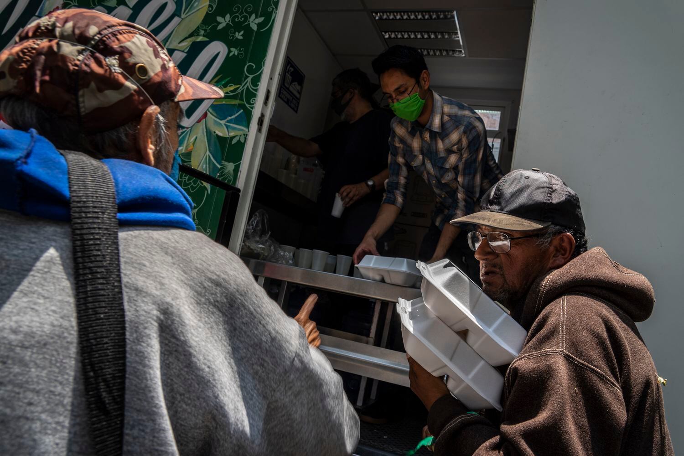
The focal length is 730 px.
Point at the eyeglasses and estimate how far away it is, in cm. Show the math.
Location: (495, 240)
Endpoints: (468, 240), (545, 234)
Apparent size = √((545 - 468)² + (240 - 234)²) = 77 px
Actual size ≈ 15.5 cm
Depth = focal length × actual size / apparent size = 730 × 15.5 / 77 = 146.9 cm
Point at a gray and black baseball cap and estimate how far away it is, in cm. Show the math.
Location: (527, 204)
Endpoints: (451, 221), (578, 201)
Apparent size = √((578 - 451)² + (221 - 201)²) = 129 px
Actual size ≈ 25.2 cm
Depth = focal length × actual size / apparent size = 730 × 25.2 / 129 = 142.6 cm
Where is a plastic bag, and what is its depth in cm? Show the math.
Location: (262, 241)
Endpoints: (248, 221), (289, 265)
Apparent size = √((289 - 248)² + (265 - 221)²) = 60 px
Actual size ≈ 20.5 cm
Depth = focal length × actual size / apparent size = 730 × 20.5 / 60 = 249.4 cm
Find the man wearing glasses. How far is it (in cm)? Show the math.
Location: (432, 157)
Endpoints: (411, 48), (474, 279)
Apparent size = √((474 - 411)² + (279 - 48)²) = 239 px
Actual size ≈ 76.7 cm
Depth = focal length × actual size / apparent size = 730 × 76.7 / 239 = 234.3 cm
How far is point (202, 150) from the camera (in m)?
2.406
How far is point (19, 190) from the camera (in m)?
0.949
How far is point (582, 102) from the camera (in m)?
2.030
